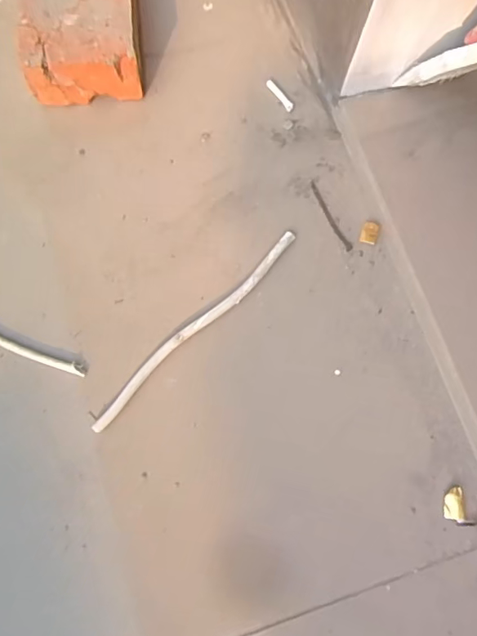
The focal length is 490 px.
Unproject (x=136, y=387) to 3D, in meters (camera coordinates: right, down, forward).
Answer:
(-0.085, 0.058, 0.409)

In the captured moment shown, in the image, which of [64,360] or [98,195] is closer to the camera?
[64,360]

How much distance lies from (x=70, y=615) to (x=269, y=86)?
19.59 inches

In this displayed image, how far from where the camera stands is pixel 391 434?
0.407m

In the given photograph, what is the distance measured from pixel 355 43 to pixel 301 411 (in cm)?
30.6

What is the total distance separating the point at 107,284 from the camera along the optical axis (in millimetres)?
436

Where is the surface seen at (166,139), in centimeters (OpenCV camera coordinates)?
(-6.9, -17.1, 47.0)

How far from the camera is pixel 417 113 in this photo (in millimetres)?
453

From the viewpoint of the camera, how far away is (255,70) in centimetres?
49.7

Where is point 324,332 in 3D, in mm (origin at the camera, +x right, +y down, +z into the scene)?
(75, 12, 429)

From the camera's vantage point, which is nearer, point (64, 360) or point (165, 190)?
point (64, 360)

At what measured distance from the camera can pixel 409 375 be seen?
42.1cm

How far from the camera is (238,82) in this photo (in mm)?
493

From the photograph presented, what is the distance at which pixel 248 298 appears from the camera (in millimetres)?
433

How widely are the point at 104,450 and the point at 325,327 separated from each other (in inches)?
8.33

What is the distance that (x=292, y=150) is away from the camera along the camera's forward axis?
475 millimetres

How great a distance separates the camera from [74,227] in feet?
1.474

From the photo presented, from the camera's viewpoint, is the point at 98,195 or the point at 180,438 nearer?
the point at 180,438

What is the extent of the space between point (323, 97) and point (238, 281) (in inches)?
8.25

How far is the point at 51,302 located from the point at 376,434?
0.982ft

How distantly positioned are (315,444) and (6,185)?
1.198ft
